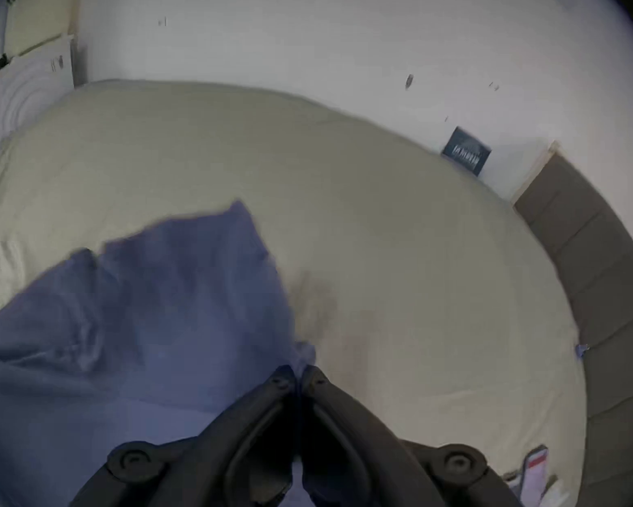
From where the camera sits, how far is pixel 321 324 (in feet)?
0.700

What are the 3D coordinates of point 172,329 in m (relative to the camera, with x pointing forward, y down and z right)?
(0.167, 0.065, -0.125)

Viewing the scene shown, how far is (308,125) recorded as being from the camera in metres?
0.526

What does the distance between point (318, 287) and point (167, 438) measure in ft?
0.662

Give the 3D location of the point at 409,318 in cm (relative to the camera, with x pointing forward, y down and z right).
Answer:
(24.3, 7.2, 10.7)

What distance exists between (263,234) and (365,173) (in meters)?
0.260

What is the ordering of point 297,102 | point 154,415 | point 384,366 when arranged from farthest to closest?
point 297,102, point 384,366, point 154,415

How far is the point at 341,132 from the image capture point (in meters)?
0.549

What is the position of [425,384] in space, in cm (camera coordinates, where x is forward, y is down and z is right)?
(19.8, 13.4, 11.7)

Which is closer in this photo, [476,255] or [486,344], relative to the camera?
[486,344]

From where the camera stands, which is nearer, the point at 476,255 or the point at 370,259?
the point at 370,259

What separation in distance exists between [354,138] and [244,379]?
57.0 centimetres

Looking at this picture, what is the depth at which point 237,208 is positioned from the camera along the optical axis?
259 mm

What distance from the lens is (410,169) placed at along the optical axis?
510mm

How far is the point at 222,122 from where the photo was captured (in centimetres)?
44.1

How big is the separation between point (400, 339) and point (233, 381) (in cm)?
17.0

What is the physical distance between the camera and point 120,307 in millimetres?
163

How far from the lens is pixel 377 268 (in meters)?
0.276

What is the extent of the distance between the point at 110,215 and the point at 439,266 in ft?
1.513

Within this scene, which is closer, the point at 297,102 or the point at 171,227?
the point at 171,227

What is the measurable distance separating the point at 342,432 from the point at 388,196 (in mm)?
385

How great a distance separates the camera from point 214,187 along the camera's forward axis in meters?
0.292

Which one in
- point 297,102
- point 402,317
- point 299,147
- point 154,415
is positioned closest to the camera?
point 154,415
